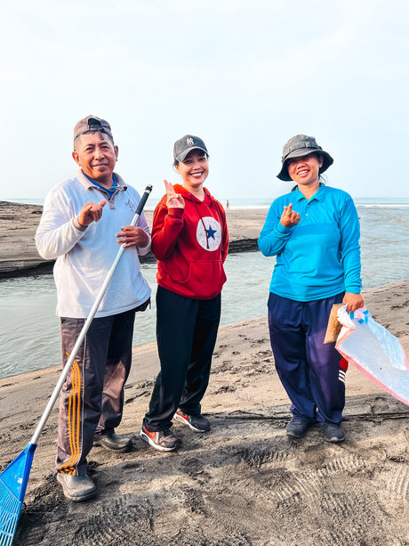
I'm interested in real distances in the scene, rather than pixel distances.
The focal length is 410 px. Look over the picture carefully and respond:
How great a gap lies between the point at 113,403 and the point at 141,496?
24.9 inches

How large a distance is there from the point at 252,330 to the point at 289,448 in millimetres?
3251

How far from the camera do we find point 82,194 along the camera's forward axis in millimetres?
2307

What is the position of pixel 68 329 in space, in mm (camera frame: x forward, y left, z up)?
(2271, 753, -309)

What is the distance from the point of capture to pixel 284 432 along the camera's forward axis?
9.37 ft

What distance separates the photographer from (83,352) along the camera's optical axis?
7.32 ft

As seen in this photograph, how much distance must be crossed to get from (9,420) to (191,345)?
195 cm

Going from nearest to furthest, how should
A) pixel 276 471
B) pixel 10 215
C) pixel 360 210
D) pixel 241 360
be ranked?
pixel 276 471, pixel 241 360, pixel 10 215, pixel 360 210

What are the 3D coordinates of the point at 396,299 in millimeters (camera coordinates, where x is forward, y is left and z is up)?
(7070, -3306, -458)

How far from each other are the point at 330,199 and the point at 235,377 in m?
2.23

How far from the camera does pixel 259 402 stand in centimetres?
349

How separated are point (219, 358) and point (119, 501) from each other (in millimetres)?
2718

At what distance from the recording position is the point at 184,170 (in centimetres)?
265

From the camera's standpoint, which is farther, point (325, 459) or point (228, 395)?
point (228, 395)

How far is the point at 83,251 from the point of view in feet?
7.49

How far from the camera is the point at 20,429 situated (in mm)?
3322

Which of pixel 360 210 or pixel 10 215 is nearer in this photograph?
pixel 10 215

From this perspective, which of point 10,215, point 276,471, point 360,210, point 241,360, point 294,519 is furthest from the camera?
point 360,210

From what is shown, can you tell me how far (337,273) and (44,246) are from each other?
1.77 m

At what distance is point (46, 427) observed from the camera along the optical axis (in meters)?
3.22

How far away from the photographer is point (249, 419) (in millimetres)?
3109

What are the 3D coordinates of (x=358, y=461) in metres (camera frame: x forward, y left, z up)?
(2.48, -0.93, -1.14)
